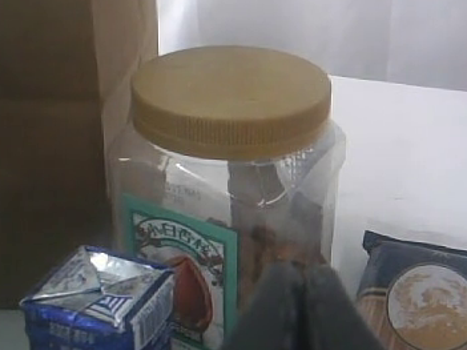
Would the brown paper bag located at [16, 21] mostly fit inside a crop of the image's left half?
yes
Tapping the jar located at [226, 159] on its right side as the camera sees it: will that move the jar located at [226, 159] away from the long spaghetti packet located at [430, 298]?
yes
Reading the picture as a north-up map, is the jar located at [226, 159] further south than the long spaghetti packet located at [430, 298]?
no
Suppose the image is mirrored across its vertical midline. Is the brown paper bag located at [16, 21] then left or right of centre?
right
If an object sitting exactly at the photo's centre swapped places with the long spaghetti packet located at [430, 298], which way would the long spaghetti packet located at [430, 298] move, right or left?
left
